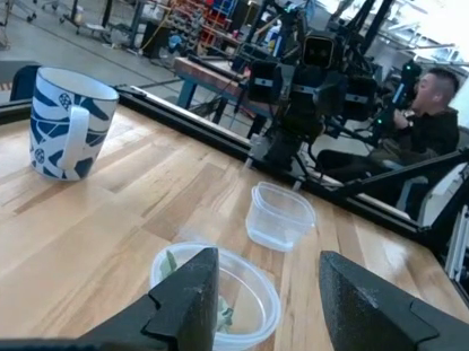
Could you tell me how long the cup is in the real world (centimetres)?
~12.3 centimetres
